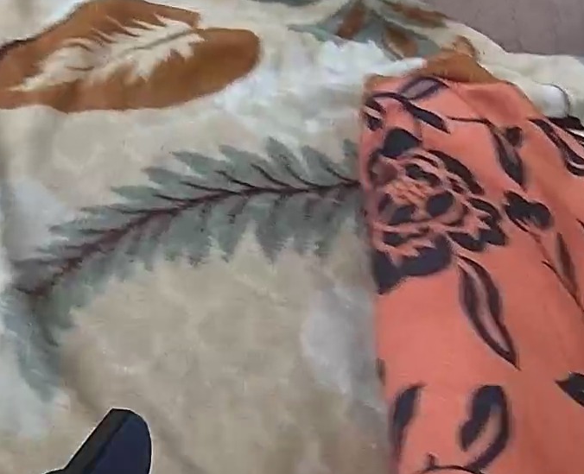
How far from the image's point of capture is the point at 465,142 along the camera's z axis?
8.15 inches

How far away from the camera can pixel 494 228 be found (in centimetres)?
17.9

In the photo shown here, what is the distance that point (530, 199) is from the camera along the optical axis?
20.1cm

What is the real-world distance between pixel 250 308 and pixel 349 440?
2.36 inches

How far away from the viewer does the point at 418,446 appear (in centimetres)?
14.0

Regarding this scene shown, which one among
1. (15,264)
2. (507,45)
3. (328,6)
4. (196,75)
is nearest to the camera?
(15,264)

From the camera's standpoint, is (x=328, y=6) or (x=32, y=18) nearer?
(x=32, y=18)

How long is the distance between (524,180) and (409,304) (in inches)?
3.34

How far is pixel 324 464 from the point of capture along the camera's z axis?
166 mm

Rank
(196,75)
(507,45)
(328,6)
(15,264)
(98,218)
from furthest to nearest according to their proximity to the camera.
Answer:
(507,45)
(328,6)
(196,75)
(98,218)
(15,264)

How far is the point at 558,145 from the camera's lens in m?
0.238

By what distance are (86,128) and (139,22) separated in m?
0.096

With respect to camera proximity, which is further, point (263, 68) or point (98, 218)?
point (263, 68)

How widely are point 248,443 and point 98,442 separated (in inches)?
3.00

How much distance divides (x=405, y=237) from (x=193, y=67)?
0.154 m

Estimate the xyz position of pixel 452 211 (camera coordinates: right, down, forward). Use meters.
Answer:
(0.057, -0.009, 0.182)

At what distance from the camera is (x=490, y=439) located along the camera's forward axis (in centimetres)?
13.4

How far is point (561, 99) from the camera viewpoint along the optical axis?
333 millimetres

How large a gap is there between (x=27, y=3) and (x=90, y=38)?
0.199 feet

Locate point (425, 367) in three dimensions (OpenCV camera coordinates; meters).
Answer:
(0.039, 0.039, 0.151)

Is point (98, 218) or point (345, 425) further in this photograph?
point (98, 218)

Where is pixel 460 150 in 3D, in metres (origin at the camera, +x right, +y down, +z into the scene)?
(0.067, -0.035, 0.205)

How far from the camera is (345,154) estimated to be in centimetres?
26.5
